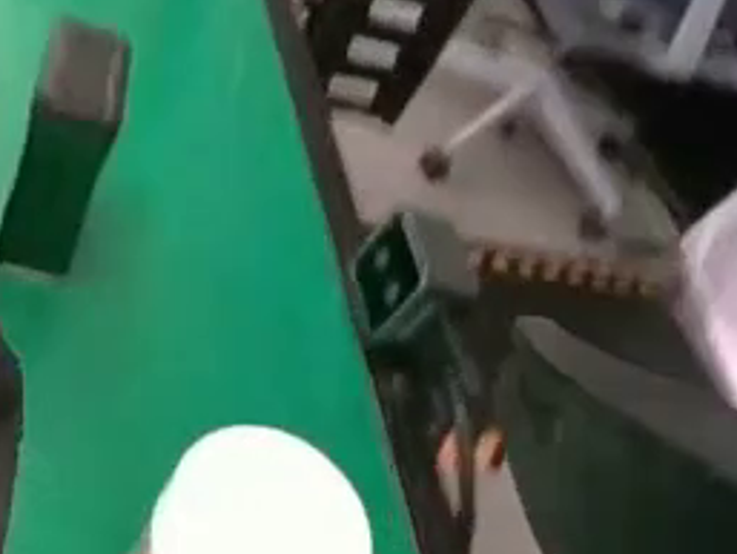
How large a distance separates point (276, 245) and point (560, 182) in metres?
2.169

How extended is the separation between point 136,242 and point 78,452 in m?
0.107

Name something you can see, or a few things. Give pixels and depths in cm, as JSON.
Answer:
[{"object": "white-topped jar", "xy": [236, 546], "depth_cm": 18.8}]

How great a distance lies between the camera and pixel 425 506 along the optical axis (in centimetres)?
36.5

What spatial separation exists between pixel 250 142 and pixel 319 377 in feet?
0.473

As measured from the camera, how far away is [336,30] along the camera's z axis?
799 mm

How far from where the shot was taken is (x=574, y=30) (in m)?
2.099

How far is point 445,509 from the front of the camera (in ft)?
1.216

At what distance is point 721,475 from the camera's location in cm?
7.6

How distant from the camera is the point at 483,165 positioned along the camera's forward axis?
7.932 ft

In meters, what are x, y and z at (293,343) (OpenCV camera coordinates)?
(-0.032, 0.027, 0.387)

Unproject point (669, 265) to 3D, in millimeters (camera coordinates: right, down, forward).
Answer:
(709, -34, 2462)

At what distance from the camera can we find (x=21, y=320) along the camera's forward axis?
0.329 m

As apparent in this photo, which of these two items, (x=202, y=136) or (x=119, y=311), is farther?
(x=202, y=136)

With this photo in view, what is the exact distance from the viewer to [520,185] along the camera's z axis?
242.6 centimetres

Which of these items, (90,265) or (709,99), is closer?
(90,265)

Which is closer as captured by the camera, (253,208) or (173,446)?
(173,446)

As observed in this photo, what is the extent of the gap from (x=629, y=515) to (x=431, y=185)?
7.147 ft
